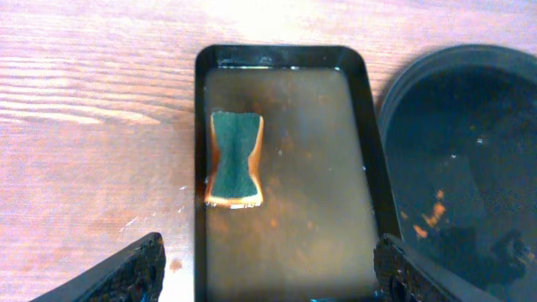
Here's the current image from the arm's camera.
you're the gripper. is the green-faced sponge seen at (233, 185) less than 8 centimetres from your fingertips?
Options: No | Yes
No
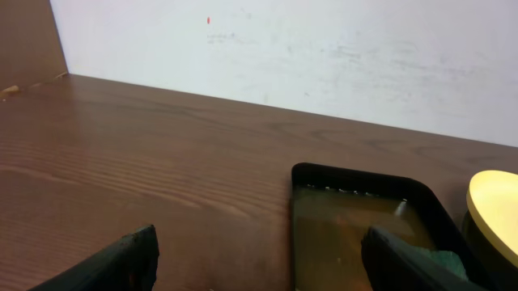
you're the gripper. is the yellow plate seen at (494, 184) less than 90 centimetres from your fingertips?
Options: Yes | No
Yes
